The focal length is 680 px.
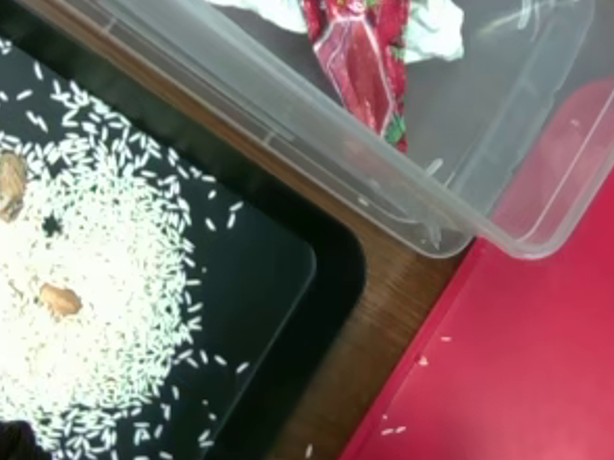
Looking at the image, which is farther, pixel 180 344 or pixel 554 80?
pixel 554 80

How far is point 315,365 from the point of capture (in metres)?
0.304

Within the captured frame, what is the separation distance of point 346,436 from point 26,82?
0.222m

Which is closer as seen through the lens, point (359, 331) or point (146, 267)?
point (146, 267)

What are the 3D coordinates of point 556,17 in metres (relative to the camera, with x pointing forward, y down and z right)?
(0.366, -0.120, 0.141)

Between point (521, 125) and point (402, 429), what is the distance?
17.4 cm

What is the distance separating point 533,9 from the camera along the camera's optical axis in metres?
0.363

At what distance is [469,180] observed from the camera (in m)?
0.351

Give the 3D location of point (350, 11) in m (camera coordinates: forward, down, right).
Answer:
(0.299, -0.097, 0.020)

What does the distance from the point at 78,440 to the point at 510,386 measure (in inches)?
8.83

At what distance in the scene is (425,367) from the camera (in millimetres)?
356

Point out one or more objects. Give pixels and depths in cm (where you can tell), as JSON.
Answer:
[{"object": "clear tub", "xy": [546, 198]}, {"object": "black tray", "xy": [275, 319], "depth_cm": 32.9}]

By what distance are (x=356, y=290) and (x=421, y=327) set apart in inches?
2.67

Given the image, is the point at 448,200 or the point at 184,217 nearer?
the point at 448,200

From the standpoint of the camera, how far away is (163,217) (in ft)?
1.020

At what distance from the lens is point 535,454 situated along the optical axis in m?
0.380

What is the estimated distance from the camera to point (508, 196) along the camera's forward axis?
318 mm

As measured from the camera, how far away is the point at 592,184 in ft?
0.864
